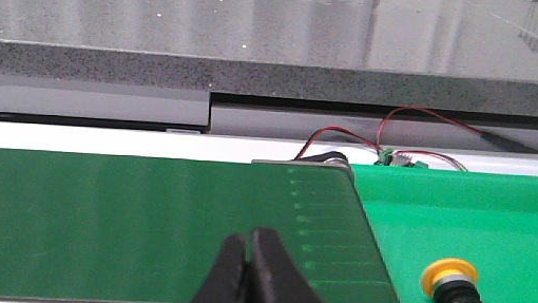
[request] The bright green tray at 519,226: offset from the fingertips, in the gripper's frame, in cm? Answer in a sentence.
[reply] It's 24.0 cm right, 17.4 cm down and 31.3 cm forward.
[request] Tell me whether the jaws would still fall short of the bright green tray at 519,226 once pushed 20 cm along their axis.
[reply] yes
